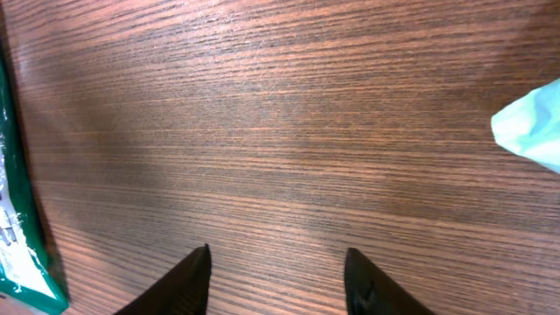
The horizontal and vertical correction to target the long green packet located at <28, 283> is 21.9 cm left and 13.3 cm down.
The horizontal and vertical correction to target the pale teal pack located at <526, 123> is 6.2 cm right and 5.0 cm up.
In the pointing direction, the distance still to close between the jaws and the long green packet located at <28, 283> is 10.5 cm.
